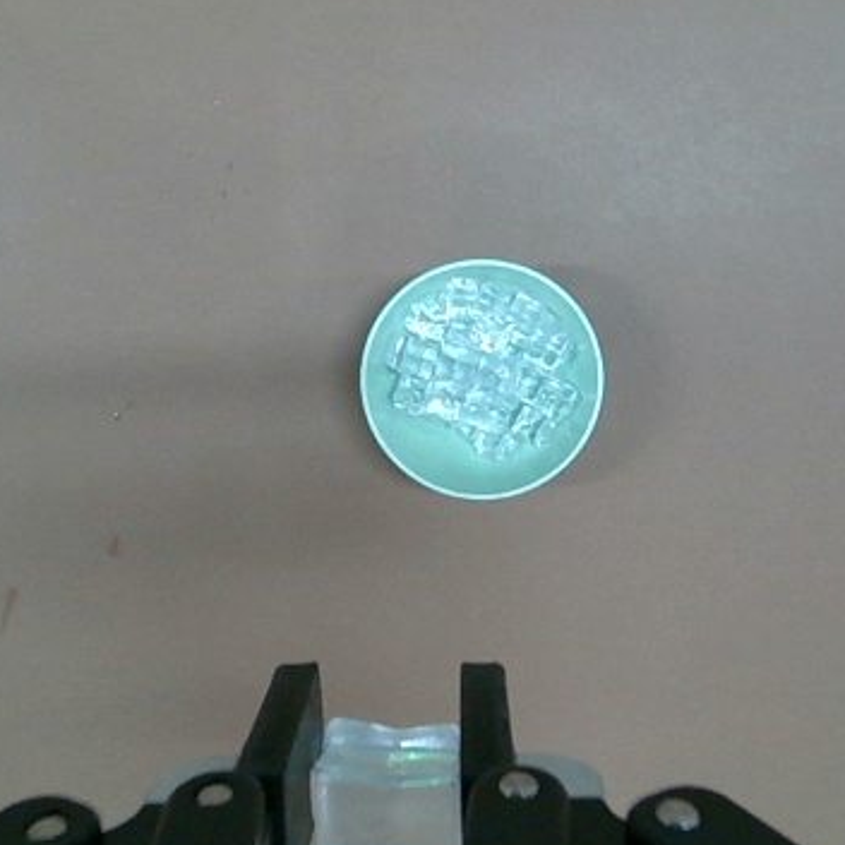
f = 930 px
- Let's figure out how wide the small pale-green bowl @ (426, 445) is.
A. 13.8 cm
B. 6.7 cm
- A
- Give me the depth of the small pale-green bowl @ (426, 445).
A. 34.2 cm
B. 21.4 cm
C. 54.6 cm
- C
